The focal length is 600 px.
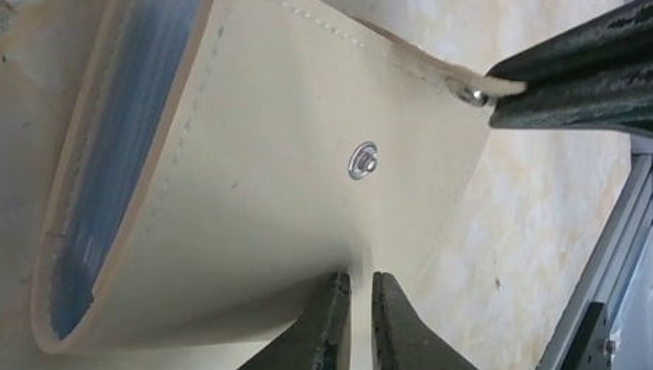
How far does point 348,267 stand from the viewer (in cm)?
15.0

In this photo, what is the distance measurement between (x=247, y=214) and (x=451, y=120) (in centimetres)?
6.4

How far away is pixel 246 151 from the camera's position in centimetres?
11.0

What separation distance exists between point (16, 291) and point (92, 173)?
26mm

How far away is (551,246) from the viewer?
0.356m

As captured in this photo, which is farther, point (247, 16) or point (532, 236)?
point (532, 236)

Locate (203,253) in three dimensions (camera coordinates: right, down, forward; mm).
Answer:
(-23, 13, 112)

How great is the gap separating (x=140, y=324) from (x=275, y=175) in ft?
0.121

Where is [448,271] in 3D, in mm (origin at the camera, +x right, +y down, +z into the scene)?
(52, 37, 251)

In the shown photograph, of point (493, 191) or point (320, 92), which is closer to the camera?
point (320, 92)

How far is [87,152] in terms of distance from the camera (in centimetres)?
12.3

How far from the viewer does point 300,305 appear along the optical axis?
0.119m

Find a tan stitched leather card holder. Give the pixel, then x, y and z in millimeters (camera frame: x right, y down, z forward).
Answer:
[288, 180], at (-7, -1, 120)

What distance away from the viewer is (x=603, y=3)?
0.414m

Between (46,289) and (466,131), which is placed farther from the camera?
(466,131)

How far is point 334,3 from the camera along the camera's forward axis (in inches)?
7.12

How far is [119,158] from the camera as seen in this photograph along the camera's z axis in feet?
0.418

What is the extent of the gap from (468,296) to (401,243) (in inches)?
4.68
